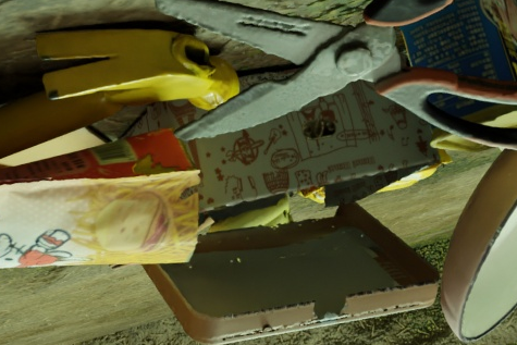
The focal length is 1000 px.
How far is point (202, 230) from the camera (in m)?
1.02
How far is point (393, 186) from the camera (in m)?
0.94
